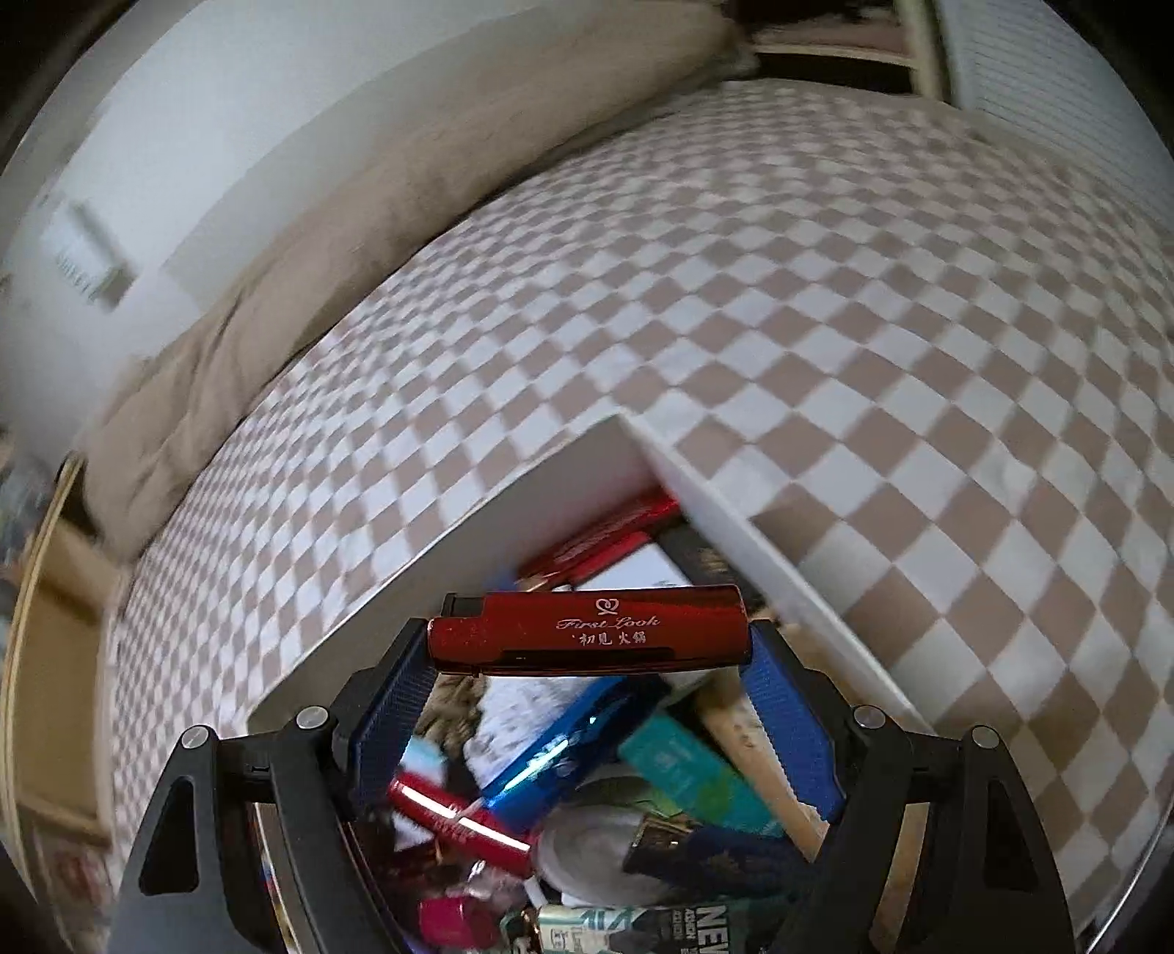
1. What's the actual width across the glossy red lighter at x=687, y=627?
2.1 centimetres
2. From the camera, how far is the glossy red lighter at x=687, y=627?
10.8 centimetres
